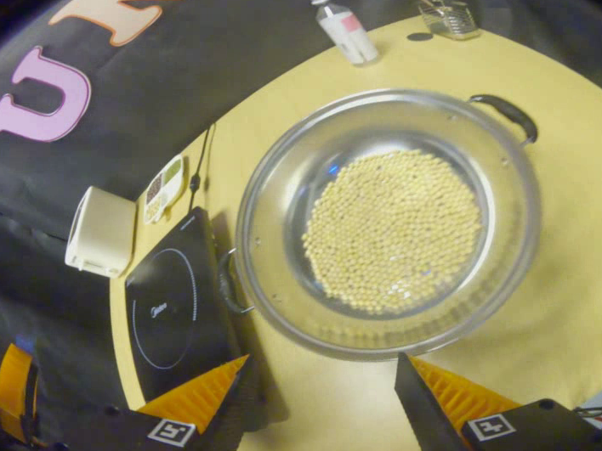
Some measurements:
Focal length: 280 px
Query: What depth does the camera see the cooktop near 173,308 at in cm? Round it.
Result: 34 cm
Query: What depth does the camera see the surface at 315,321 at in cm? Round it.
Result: 24 cm
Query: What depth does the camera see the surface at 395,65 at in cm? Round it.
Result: 37 cm
